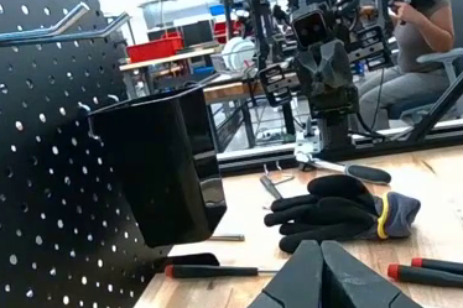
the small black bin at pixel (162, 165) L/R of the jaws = left
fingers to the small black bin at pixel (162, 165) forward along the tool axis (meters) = 0.24
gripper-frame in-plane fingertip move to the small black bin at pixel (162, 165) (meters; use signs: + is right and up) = [-0.12, -0.04]
